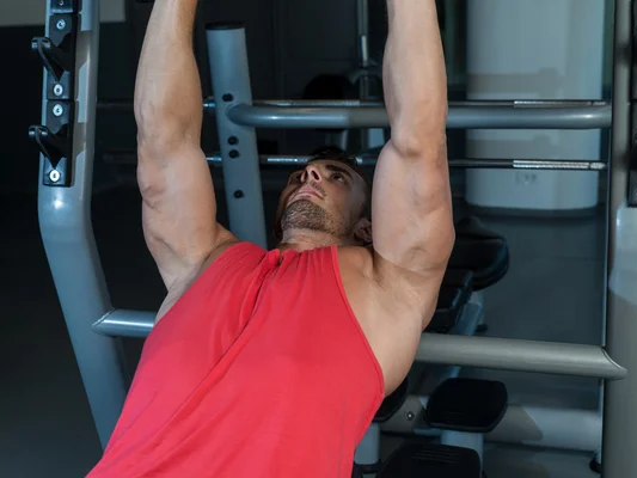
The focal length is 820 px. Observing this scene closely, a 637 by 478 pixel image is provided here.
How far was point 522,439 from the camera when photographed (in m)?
2.11

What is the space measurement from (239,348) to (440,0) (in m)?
4.61

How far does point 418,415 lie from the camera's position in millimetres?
2210

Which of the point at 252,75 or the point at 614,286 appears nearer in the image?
the point at 614,286

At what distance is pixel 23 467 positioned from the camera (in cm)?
225

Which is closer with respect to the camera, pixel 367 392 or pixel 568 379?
pixel 367 392

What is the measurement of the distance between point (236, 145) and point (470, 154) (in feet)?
10.4

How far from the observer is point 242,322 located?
1.42m

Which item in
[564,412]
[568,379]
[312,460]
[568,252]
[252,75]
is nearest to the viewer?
[312,460]

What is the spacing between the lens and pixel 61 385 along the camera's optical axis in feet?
9.14

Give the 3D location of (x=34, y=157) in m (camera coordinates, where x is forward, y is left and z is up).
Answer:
(6.23, 2.15, 0.62)

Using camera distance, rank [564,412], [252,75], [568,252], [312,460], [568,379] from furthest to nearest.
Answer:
[252,75]
[568,252]
[568,379]
[564,412]
[312,460]

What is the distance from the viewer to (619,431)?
55.9 inches

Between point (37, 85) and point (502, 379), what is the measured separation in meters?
4.63

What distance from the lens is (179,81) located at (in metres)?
1.57

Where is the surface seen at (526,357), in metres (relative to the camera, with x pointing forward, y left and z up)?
(1.40, -0.35, -0.20)

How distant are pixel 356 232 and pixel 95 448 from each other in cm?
111

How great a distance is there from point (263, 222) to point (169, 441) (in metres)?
0.91

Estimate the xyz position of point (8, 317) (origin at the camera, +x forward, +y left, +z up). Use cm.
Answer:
(350, 131, -33)

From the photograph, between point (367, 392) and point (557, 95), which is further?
point (557, 95)

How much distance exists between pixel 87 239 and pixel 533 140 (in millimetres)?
3452

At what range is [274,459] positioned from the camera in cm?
128

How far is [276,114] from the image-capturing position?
1.81 metres
